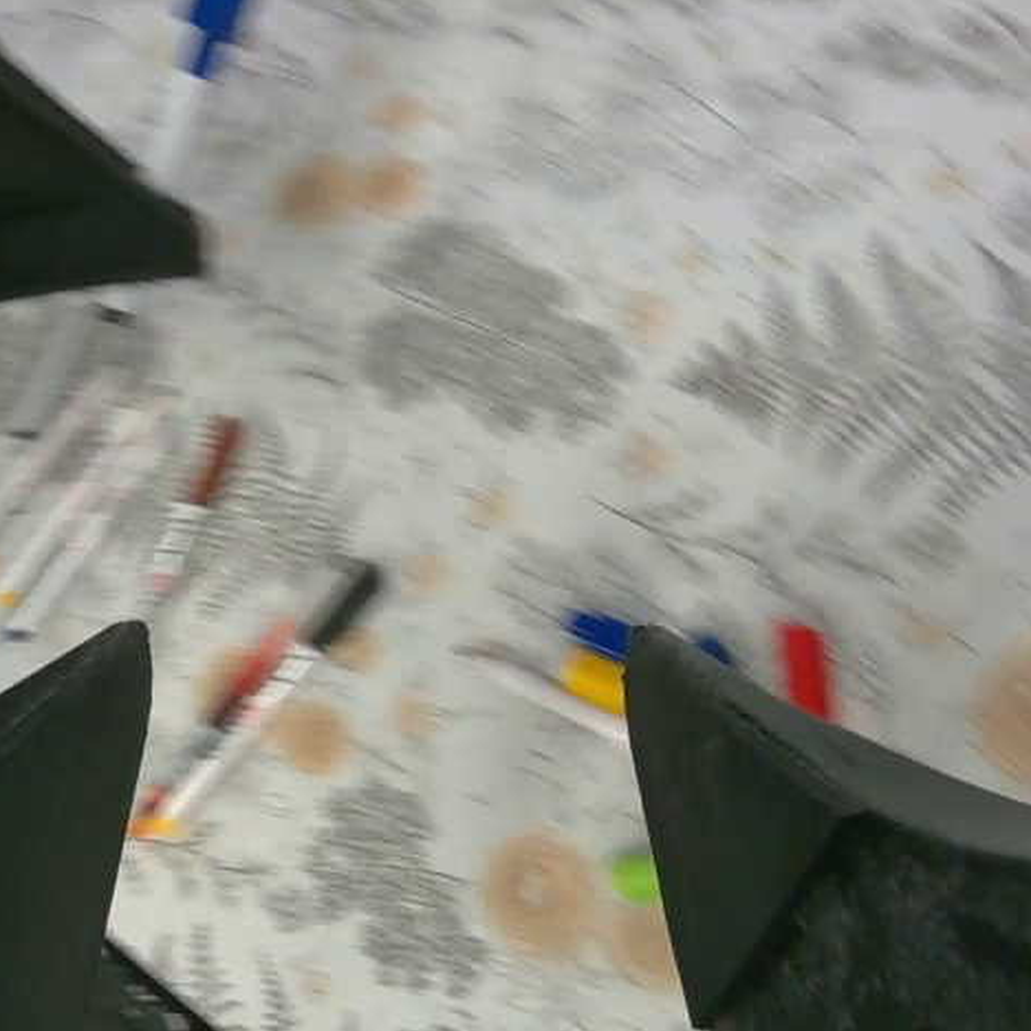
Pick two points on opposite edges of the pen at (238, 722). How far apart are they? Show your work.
Actual size ≈ 14.9 cm
Edges: (145, 839), (366, 562)
Size in the image = √((366 − 145)² + (839 − 562)²) = 354 px
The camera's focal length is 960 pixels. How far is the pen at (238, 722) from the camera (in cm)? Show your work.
Distance from the camera = focal length × actual size ÷ size in the image = 960 × 14.9 ÷ 354 = 40.4 cm
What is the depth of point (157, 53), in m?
0.525
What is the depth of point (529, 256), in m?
0.397
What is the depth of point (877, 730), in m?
0.302
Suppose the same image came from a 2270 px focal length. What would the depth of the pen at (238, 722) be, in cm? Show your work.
Distance from the camera = focal length × actual size ÷ size in the image = 2270 × 14.9 ÷ 354 = 95.5 cm
